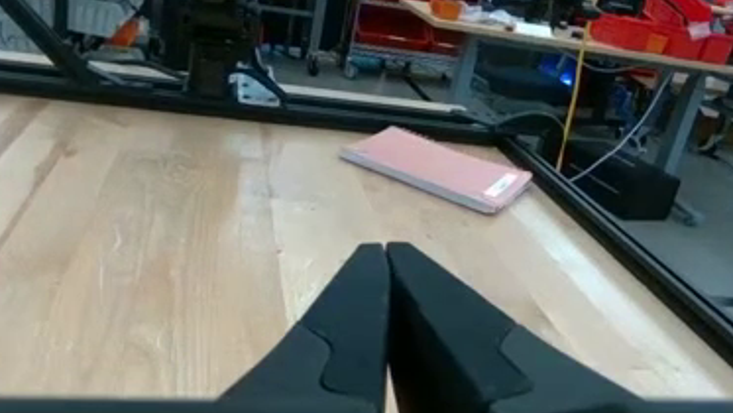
the point at (x=130, y=38) camera depth:
2942 mm.
the point at (x=327, y=274) depth estimate:
450 mm.
the point at (x=602, y=238)–the point at (x=264, y=75) distance:
412 mm.
far object the point at (x=675, y=63) vs the point at (x=264, y=75):
The point at (x=675, y=63).
depth reading for the point at (x=99, y=221):
454 mm.
the point at (x=602, y=238) vs the point at (x=350, y=63) farther:
The point at (x=350, y=63).
